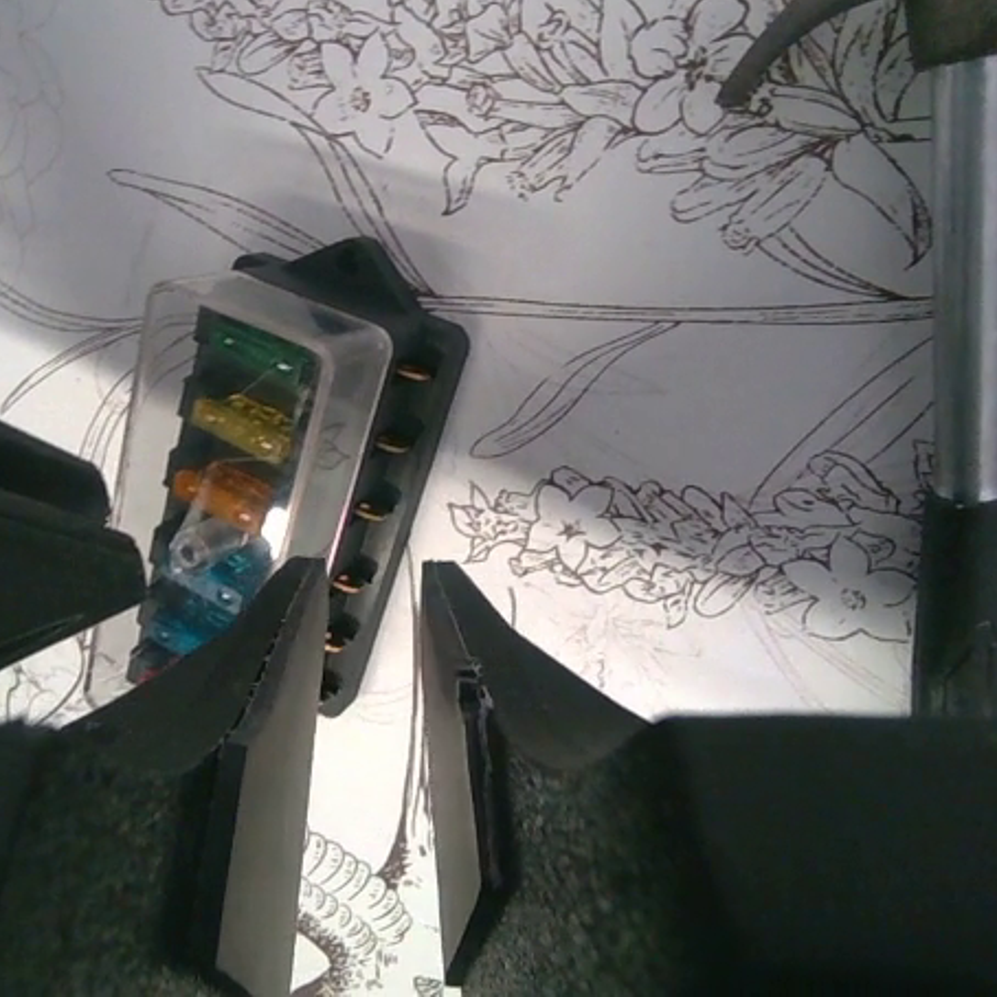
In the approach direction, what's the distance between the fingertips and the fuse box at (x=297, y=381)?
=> The fuse box at (x=297, y=381): 2.5 centimetres.
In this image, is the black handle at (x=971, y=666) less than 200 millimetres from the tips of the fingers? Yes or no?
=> Yes.
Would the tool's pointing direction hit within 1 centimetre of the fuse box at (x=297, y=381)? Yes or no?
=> No.
